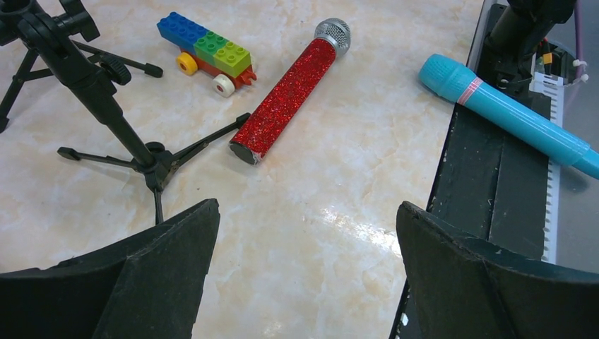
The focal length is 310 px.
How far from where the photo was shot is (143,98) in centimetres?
38.7

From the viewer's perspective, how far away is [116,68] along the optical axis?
0.681ft

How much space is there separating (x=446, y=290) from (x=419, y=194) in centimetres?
25.7

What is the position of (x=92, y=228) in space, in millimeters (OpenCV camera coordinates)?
(-214, 59, 305)

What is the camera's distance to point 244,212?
0.320m

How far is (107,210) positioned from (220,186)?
11.7 centimetres

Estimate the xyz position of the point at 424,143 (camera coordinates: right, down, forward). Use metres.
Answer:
(0.146, -0.031, 0.370)

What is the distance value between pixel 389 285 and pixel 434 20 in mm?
421

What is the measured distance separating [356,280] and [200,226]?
20.7 centimetres

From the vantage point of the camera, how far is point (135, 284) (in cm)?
7.9

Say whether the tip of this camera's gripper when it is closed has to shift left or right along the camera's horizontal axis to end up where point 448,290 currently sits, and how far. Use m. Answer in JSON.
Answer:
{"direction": "right", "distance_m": 0.044}

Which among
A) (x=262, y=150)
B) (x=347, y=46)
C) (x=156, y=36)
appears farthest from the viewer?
(x=156, y=36)

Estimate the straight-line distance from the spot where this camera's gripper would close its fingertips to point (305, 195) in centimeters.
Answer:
18.3

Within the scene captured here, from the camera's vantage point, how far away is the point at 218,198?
0.327 m

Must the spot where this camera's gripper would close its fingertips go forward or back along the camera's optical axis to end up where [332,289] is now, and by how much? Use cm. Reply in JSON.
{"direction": "forward", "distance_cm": 13.8}

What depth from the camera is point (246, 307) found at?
277 millimetres

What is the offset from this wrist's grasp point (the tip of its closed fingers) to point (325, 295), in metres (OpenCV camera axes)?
(0.019, 0.098, 0.135)

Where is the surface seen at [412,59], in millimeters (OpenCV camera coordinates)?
(157, -159, 439)

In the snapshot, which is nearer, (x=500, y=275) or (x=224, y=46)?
(x=500, y=275)

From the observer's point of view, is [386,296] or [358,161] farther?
[358,161]

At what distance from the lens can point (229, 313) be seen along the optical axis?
0.274m

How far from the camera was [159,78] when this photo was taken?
0.404 metres

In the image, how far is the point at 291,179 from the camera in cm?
34.0

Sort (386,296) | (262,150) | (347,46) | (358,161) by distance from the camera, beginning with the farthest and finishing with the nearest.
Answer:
(347,46)
(358,161)
(262,150)
(386,296)

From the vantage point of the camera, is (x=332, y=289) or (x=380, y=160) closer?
(x=332, y=289)

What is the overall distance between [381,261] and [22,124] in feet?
1.448

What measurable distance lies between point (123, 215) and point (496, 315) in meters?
0.336
